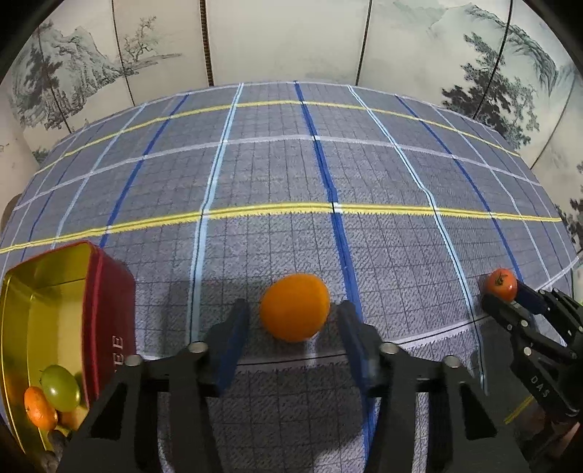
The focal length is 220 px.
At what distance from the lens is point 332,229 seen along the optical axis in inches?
6.51

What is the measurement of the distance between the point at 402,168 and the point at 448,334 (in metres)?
0.175

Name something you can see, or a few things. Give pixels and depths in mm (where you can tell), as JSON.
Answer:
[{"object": "painted folding screen", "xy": [292, 40]}, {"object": "blue-grey checked cloth", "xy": [328, 175], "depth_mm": 197}, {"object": "small orange fruit", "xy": [39, 408]}, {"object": "green fruit", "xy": [60, 386]}]

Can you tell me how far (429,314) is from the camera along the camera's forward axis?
132 mm

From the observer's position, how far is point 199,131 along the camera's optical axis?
23.7cm

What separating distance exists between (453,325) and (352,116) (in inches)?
11.25

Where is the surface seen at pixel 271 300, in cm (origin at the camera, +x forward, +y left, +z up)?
(10.8, 1.0, -2.7)

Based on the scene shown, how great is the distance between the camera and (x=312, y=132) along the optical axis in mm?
238

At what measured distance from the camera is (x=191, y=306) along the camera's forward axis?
0.130 metres

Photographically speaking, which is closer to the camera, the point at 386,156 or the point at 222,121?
the point at 386,156

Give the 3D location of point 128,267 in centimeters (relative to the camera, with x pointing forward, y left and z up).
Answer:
(14.1, 12.8, -1.7)

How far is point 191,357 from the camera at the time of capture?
2.70 inches

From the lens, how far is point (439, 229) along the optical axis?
17.2 cm

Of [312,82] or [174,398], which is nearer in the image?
[174,398]

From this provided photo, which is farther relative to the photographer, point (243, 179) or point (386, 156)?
point (386, 156)

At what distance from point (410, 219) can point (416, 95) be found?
0.739 m

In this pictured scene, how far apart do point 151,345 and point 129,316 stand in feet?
0.083

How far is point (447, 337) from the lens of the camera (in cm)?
12.2
